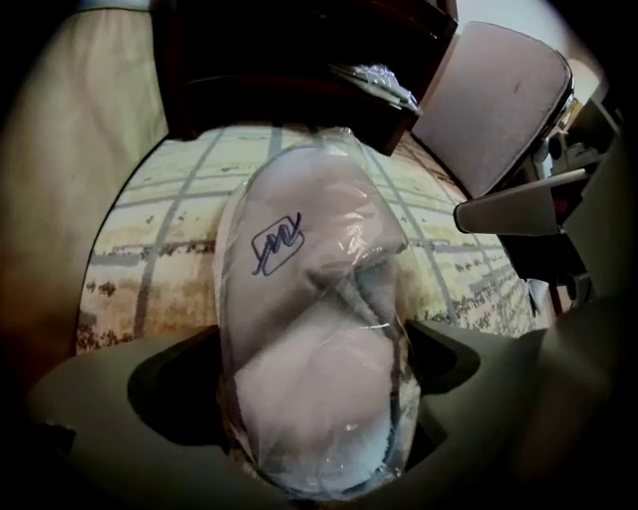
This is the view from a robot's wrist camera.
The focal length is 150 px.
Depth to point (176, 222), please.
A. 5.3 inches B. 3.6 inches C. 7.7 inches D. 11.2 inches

A.

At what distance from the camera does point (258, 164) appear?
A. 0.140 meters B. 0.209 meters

B.

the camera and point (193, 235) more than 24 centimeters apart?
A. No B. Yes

A.

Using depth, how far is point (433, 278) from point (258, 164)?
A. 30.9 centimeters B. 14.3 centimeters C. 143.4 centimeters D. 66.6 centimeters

A.

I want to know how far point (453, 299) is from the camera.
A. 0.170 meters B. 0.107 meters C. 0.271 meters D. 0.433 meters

A.

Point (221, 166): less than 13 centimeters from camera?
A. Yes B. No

B.

